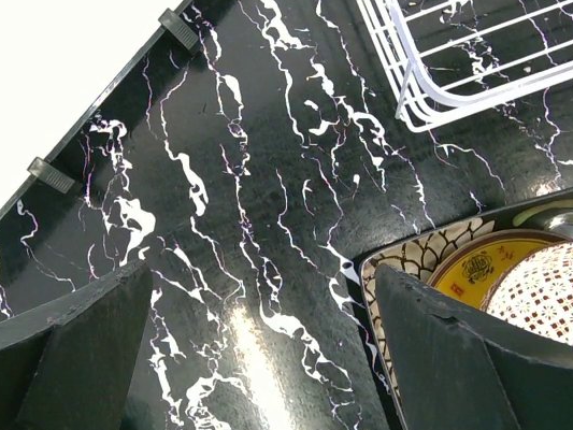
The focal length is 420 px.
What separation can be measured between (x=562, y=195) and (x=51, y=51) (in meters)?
0.366

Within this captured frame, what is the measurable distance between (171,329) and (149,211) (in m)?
0.093

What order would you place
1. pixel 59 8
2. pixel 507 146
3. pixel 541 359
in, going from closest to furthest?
pixel 541 359, pixel 59 8, pixel 507 146

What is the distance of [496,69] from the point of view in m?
0.326

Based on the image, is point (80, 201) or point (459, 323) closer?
point (459, 323)

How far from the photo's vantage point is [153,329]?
315 mm

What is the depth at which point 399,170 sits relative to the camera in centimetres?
32.0

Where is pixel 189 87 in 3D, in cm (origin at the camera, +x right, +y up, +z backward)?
(-7.8, 10.3, -33.6)

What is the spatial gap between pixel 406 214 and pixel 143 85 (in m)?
0.233

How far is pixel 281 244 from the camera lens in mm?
318

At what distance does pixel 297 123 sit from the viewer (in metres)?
0.329

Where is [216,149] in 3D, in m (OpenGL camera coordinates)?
(-0.055, 0.051, -0.329)

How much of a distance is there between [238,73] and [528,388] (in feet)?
1.029

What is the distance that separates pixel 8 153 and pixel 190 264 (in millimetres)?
153

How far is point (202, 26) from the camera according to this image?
1.122ft

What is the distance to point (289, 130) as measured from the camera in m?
0.328

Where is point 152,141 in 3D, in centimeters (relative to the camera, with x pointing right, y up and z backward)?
(-10.8, 5.9, -33.3)

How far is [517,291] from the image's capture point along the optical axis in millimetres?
225

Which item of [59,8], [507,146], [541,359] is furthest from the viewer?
[507,146]

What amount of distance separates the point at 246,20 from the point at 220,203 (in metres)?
0.152

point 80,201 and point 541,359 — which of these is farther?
point 80,201

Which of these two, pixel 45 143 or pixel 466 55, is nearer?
pixel 45 143

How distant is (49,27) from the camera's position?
0.283 m
